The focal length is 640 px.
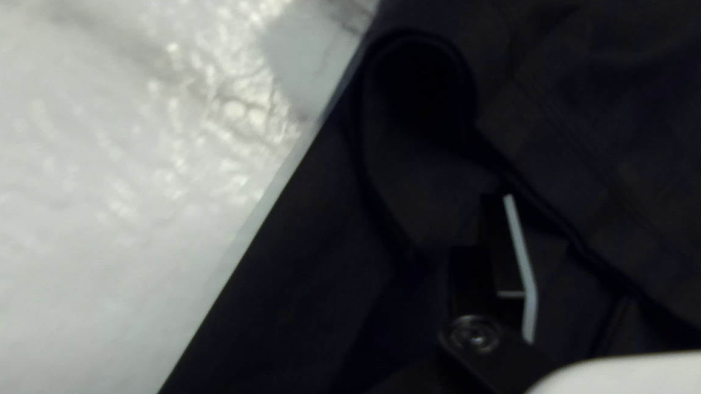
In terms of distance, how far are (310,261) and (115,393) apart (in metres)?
0.050

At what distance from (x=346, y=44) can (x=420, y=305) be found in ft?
0.241

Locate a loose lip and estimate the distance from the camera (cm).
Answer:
(477, 94), 16.3 cm

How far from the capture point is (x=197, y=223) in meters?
0.146

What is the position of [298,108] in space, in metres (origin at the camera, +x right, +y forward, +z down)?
(-0.012, 0.156, -0.021)

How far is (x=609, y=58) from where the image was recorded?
0.199m

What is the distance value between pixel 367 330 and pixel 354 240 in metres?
0.025

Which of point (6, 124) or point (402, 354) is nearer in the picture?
point (6, 124)

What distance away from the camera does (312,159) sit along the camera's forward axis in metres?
0.156

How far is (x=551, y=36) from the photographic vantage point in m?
0.185

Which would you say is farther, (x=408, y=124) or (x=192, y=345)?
(x=408, y=124)

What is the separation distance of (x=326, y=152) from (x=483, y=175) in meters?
0.050

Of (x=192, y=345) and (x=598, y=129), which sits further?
(x=598, y=129)

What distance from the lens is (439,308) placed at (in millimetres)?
182

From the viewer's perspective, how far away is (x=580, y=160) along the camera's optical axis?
19.8 cm

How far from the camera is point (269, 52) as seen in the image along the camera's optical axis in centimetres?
15.0

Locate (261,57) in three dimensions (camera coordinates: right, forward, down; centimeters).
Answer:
(-2.0, 15.0, -3.2)

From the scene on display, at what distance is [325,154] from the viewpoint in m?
0.157
